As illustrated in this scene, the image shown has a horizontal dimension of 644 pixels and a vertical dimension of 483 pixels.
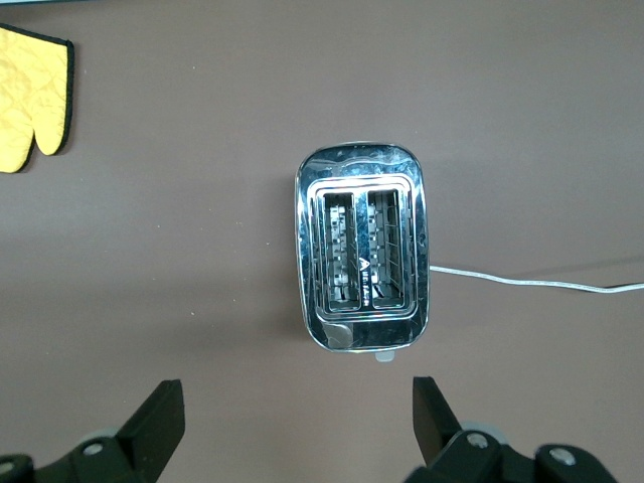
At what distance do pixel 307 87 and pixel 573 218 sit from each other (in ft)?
1.575

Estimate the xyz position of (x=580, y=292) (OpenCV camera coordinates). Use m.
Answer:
(0.421, 0.081, 0.636)

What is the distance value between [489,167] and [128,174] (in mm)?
587

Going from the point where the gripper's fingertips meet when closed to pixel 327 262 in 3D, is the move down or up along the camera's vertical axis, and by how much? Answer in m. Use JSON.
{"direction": "up", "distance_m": 0.037}

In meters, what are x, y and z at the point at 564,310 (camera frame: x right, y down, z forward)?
(0.396, 0.111, 0.638)

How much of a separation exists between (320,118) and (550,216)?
1.332 ft

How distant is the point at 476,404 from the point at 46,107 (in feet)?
2.788

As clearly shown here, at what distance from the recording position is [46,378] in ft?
2.163

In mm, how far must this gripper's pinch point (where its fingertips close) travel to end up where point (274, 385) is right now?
530

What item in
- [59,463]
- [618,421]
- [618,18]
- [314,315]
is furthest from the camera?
[618,421]

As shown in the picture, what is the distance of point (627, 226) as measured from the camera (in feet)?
2.057

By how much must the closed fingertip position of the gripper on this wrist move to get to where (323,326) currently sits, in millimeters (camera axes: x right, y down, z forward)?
(10, 40, 301)

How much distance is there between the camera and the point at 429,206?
0.630m

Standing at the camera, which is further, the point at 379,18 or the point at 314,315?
the point at 379,18

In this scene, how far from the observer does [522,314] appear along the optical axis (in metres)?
0.640

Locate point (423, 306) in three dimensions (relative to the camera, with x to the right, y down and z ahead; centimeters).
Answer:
(11.7, 7.5, 46.1)

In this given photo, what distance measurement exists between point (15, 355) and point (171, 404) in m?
0.712

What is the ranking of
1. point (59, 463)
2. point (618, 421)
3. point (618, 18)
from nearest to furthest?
point (59, 463), point (618, 18), point (618, 421)

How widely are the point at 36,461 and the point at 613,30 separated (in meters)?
1.190

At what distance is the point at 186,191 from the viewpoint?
0.634 meters

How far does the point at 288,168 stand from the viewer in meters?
0.630

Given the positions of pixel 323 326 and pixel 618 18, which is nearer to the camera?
pixel 323 326

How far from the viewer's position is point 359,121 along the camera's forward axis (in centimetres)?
62.3

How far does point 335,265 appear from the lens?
0.499 metres

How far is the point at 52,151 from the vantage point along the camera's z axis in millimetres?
618

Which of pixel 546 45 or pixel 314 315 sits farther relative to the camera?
pixel 546 45

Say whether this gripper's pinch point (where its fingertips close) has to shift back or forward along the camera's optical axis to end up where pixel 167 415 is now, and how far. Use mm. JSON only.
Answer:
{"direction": "back", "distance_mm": 29}
